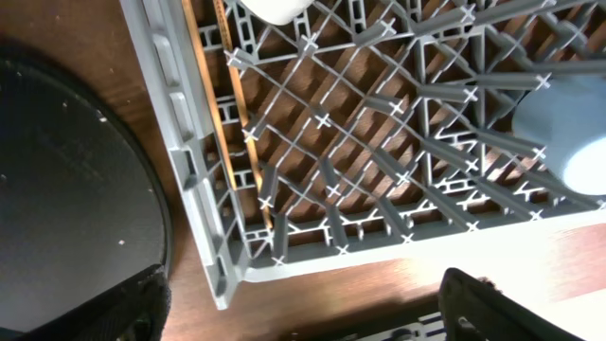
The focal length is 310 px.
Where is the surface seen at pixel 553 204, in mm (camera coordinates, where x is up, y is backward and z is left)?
(-37, -331, -275)

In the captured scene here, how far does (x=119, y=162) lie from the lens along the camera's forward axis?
31.9cm

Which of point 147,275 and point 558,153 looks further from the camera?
point 558,153

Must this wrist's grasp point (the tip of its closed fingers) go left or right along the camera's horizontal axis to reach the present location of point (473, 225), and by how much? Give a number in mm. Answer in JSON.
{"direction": "right", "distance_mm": 152}

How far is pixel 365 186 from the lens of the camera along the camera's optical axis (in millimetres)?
333

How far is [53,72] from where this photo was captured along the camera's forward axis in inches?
11.52

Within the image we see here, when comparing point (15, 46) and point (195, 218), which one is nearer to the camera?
point (195, 218)

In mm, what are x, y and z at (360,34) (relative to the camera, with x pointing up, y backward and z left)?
(115, -260, -51)

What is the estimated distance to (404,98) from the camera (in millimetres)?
306

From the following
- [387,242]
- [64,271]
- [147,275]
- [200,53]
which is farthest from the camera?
[64,271]

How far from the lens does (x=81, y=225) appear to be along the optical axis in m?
0.339

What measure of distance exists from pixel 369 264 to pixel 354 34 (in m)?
0.253

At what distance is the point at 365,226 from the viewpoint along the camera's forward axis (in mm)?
344

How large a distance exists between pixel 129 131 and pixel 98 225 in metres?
0.117

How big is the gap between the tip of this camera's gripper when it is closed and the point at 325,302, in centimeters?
31.3

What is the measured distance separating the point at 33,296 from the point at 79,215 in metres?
0.129

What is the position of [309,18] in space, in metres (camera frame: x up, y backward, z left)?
(0.135, -0.273, -0.008)

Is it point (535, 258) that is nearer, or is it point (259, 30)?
point (259, 30)

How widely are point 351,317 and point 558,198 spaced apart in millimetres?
271

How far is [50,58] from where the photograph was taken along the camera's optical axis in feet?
0.958

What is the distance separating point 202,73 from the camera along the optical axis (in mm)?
276

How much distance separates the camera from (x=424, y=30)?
0.259 m

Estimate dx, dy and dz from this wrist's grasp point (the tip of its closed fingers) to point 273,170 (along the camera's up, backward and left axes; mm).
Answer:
(34, -201, 26)

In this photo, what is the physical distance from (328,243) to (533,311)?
294 millimetres

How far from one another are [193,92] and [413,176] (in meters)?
0.233

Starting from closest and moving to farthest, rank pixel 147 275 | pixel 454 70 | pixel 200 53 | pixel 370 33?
pixel 147 275 < pixel 370 33 < pixel 200 53 < pixel 454 70

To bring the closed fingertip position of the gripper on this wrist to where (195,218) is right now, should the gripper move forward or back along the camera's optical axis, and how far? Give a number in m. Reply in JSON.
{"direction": "forward", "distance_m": 0.138}
